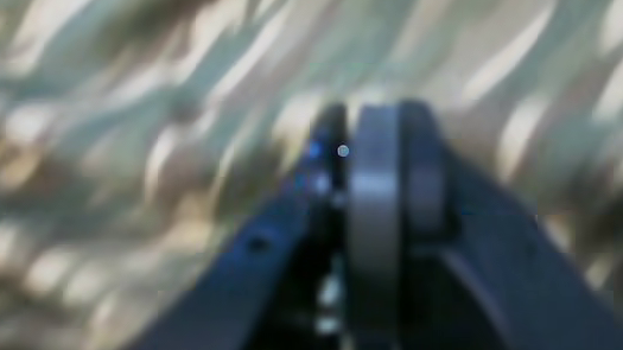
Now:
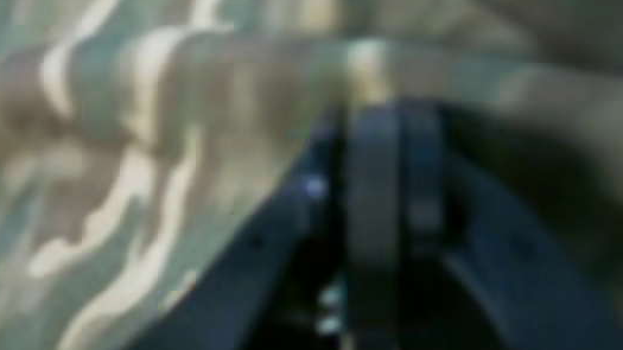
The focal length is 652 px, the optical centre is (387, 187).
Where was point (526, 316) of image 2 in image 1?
on the gripper
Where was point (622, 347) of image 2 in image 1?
on the gripper
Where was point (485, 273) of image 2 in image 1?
on the gripper
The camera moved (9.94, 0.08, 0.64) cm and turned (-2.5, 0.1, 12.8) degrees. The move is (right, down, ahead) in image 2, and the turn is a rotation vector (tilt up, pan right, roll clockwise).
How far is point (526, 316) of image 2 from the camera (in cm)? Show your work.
In image 1: it moves with the camera, so can't triangulate
Estimated depth ≈ 7.0 cm
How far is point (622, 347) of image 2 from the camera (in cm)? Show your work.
In image 1: it moves with the camera, so can't triangulate
Estimated depth ≈ 6.6 cm
